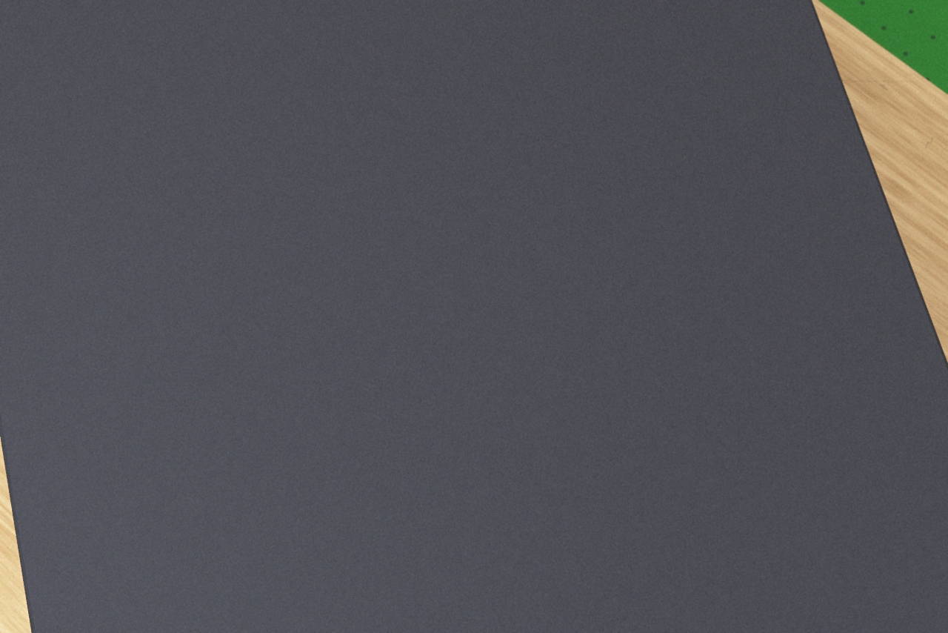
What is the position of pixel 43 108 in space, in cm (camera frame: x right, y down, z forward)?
(-7.8, -3.8, 31.1)

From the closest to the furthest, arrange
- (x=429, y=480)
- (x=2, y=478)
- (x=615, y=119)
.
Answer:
1. (x=429, y=480)
2. (x=615, y=119)
3. (x=2, y=478)

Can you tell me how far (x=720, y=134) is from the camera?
0.310 meters

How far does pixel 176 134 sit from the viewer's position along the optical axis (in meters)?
0.309

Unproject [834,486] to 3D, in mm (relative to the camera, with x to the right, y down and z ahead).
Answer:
(60, 28, 286)

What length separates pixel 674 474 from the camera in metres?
0.287

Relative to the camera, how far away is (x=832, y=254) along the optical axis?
30.2 cm

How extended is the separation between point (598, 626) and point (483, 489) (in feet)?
0.097

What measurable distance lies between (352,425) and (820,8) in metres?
0.172

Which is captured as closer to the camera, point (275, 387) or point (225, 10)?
point (275, 387)

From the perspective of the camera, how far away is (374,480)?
286 millimetres

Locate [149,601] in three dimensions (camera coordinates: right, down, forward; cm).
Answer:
(-5.3, 4.6, 27.8)

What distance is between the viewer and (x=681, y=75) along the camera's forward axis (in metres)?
0.314

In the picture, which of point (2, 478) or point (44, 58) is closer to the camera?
point (44, 58)

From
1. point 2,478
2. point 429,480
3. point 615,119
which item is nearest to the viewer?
point 429,480

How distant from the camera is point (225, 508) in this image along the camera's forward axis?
0.284 meters

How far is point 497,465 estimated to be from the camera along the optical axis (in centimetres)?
28.7

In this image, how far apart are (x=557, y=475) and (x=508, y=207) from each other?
50 millimetres

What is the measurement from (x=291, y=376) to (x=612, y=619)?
0.068 meters

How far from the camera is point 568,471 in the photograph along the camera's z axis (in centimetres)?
28.7

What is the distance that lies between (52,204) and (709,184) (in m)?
0.117

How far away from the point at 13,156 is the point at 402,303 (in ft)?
0.248
